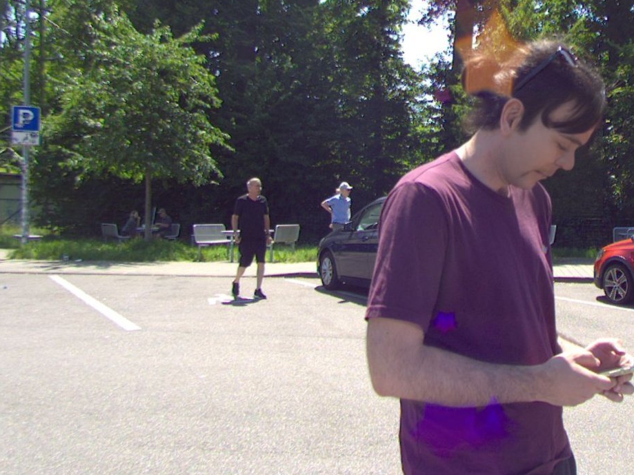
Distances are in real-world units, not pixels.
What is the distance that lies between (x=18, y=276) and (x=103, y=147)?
4852 millimetres

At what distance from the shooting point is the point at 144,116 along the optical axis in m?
18.8

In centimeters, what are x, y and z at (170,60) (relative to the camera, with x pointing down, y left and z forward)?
(-441, 363, 1829)

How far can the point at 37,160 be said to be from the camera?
32.5 meters

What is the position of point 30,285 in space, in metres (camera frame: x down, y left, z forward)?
(0.74, 4.81, 12.96)

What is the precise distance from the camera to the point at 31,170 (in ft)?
108

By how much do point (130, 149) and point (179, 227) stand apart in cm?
1218

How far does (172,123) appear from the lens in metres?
20.0

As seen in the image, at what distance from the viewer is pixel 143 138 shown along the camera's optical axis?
1891 centimetres

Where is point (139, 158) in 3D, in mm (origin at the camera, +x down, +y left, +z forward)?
(-1983, 4387, 18562)

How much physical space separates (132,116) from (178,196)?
42.0ft

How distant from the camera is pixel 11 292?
1207 cm

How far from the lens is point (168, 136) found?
19.0m

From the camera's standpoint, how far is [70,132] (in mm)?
33055

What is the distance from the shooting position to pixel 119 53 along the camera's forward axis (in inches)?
756
